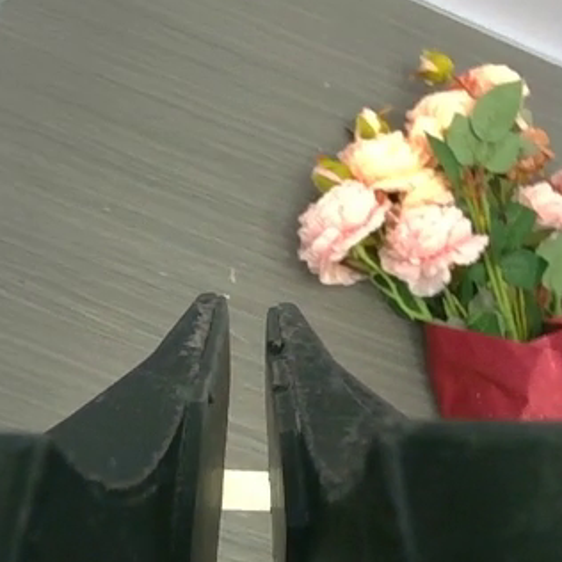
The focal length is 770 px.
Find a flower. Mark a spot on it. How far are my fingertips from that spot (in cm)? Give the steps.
Where the fingertips would meet: pixel (243, 319), depth ≈ 14.9 cm
Flower: pixel (431, 244), depth ≈ 52.1 cm
Forward = object depth − fingertip depth = 52.1 − 14.9 = 37.2 cm
Right of the fingertips ≈ 12.1 cm
Down from the fingertips ≈ -0.6 cm
Distance = √(forward² + right² + down²) = √(37.2² + 12.1² + (-0.6)²) = 39.1 cm
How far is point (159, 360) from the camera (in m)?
0.111
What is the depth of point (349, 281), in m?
0.556
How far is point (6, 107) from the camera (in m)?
0.563
